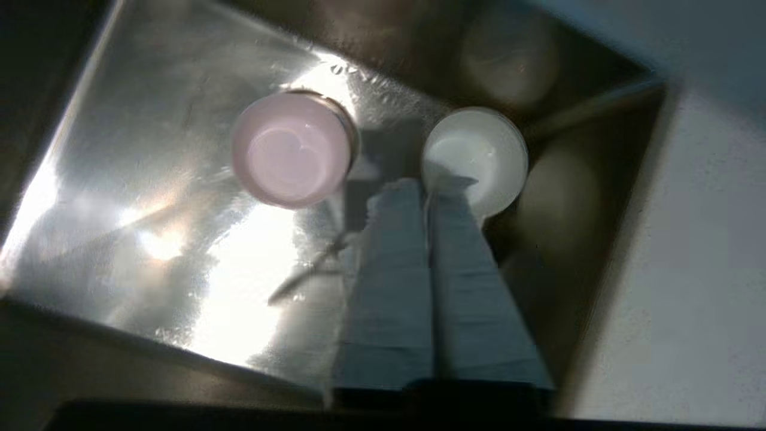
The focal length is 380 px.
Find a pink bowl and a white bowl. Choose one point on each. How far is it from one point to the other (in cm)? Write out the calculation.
Pink bowl: at (292, 149), depth ≈ 41.5 cm
White bowl: at (475, 155), depth ≈ 43.5 cm
Offset across the image ≈ 20.4 cm
Depth offset = 43.5 − 41.5 = 2.0 cm
Distance = √(offset across the image² + depth offset²) = √(20.4² + 2.0²) = 20.5 cm
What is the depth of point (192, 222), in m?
0.400
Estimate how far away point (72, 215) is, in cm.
37.6
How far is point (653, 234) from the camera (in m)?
0.253
